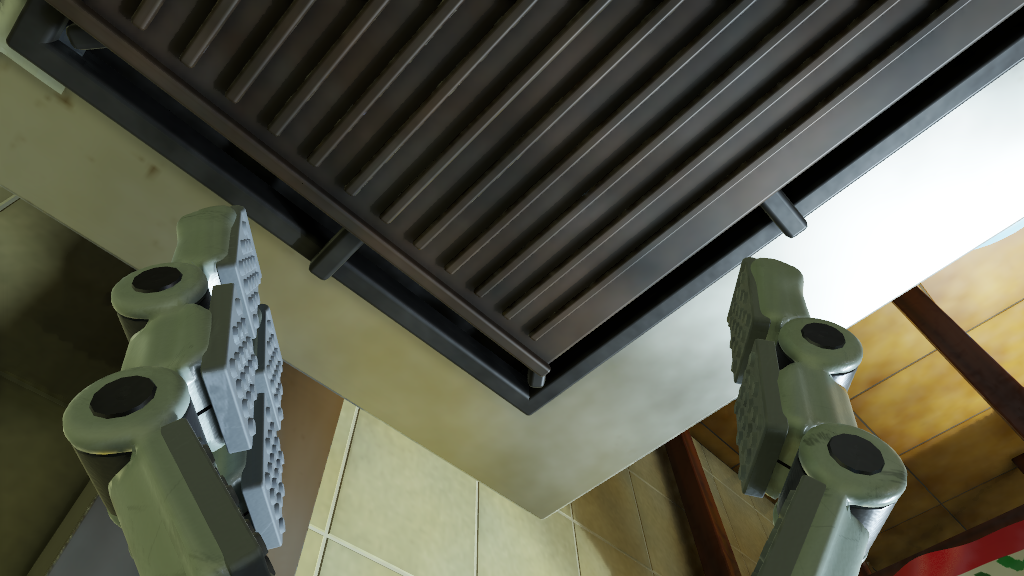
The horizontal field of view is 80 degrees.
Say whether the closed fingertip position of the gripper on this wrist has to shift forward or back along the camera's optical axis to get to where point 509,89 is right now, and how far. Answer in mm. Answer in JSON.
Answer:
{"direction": "forward", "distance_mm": 107}

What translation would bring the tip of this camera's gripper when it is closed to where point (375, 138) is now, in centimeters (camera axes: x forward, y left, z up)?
(12.1, 5.7, 6.6)

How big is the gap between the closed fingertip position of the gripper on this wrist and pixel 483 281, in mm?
162

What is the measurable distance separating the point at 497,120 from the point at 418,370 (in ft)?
0.636

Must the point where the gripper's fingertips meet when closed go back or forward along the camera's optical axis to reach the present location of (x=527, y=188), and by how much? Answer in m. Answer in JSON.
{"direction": "forward", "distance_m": 0.136}

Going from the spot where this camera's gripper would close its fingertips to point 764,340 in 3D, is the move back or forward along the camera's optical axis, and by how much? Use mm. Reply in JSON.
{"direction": "back", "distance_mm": 28}

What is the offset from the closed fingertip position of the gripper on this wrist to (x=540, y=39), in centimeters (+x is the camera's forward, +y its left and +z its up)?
(10.0, -1.3, 10.1)

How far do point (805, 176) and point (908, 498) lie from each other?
205.0cm

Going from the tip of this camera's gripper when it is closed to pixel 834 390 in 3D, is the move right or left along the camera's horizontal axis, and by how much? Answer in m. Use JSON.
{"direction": "right", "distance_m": 0.060}

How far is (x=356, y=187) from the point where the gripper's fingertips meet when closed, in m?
0.152

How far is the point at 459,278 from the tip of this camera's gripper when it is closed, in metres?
0.164

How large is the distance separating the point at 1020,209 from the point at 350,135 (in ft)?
1.207

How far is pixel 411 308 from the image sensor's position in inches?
13.34

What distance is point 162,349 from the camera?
0.093 metres

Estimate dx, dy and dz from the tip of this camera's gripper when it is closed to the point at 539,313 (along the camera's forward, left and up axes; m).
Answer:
(0.175, -0.016, -0.012)

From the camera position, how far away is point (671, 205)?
28.9 cm

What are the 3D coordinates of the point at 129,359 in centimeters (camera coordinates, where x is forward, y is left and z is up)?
(9.6, 6.0, -1.1)

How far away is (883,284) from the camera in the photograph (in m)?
0.374

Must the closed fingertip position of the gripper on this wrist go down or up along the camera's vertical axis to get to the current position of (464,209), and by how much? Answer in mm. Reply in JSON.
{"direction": "up", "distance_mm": 38}

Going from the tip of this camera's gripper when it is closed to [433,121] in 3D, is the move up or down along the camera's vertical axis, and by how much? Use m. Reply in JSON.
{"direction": "up", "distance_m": 0.072}
